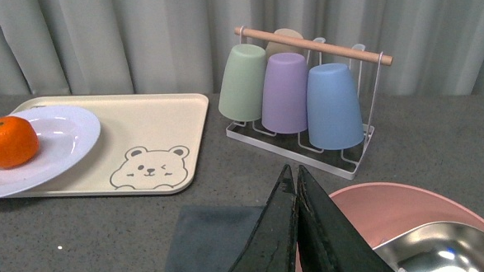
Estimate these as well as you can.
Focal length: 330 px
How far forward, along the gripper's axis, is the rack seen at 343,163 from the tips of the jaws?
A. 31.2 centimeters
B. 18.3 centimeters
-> A. 31.2 centimeters
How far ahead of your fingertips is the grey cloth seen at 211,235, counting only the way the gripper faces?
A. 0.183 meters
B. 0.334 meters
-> A. 0.183 meters
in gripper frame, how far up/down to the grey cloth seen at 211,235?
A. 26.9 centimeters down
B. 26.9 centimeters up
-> A. 26.9 centimeters down
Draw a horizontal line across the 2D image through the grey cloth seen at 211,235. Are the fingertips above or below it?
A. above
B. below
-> A. above
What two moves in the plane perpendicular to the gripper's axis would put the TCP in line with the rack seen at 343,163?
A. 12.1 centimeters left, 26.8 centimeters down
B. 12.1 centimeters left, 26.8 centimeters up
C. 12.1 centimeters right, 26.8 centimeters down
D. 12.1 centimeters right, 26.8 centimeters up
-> C. 12.1 centimeters right, 26.8 centimeters down
